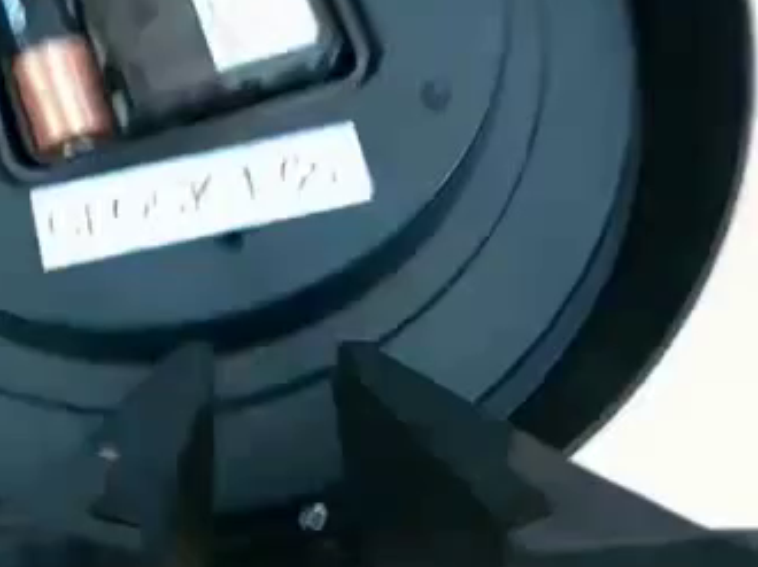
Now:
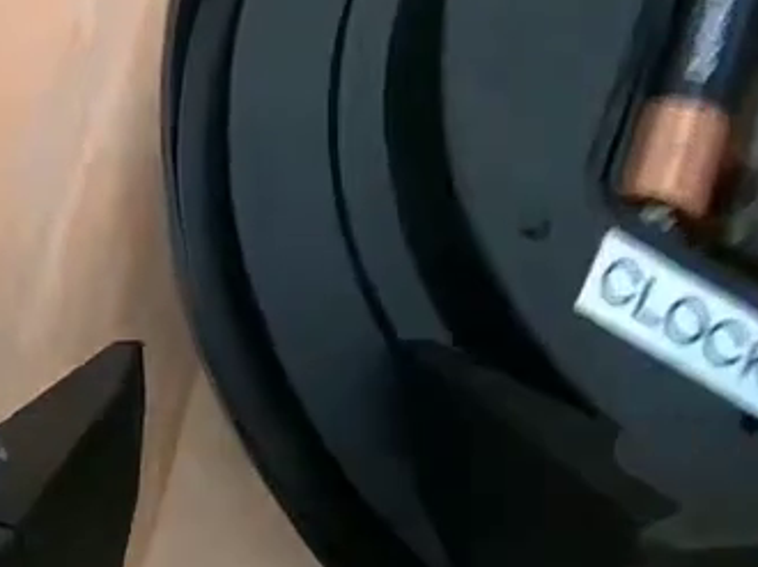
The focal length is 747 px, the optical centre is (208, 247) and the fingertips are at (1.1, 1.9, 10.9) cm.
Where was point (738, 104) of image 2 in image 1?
[82, 20]
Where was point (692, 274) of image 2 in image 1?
[113, 171]
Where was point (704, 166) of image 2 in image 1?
[86, 84]
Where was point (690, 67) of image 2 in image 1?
[11, 23]
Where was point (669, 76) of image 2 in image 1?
[2, 41]
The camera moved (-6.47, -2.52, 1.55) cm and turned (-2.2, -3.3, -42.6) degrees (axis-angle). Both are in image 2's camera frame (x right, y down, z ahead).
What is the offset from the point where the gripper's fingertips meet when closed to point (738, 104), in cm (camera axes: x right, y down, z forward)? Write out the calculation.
In image 1: (82, 20)
Lens distortion: small
Corrected for the turn = (82, 20) rotated by (2.2, 3.3, 42.6) degrees = (319, -19)
Shift in x = 319 - 738 = -419 px
Pixels from centre = 319 - 208 = 111 px
Depth = (focal length * move right - pixels from centre * move ahead) / shift = (747 * (-6.47) - 111 * 1.55) / (-419) = (-4833.09 - 172.05) / (-419) = -5005.14 / (-419) = 11.9 cm
Right of the camera ≈ 8.6 cm
Down from the camera ≈ -2.3 cm
From the fingertips = (right, down, depth) - fingertips = (8.6, -2.3, 11.9) - (1.1, 1.9, 10.9) = (7.5, -4.2, 1.0) cm
Between the fingers? no
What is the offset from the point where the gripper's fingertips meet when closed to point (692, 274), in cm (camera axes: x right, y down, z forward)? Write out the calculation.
In image 1: (113, 171)
Lens distortion: small
Corrected for the turn = (113, 171) rotated by (2.2, 3.3, 42.6) degrees = (239, 116)
Shift in x = 239 - 692 = -453 px
Pixels from centre = 239 - 208 = 31 px
Depth = (focal length * move right - pixels from centre * move ahead) / shift = (747 * (-6.47) - 31 * 1.55) / (-453) = (-4833.09 - 48.05) / (-453) = -4881.14 / (-453) = 10.8 cm
Right of the camera = (x - centre x) * depth / focal length = (692 - 208) * 10.8 / 747 = 7.0 cm
Down from the camera = (y - centre y) * depth / focal length = (274 - 247) * 10.8 / 747 = 0.4 cm
From the fingertips = (right, down, depth) - fingertips = (7.0, 0.4, 10.8) - (1.1, 1.9, 10.9) = (5.9, -1.5, -0.1) cm
Between the fingers? no
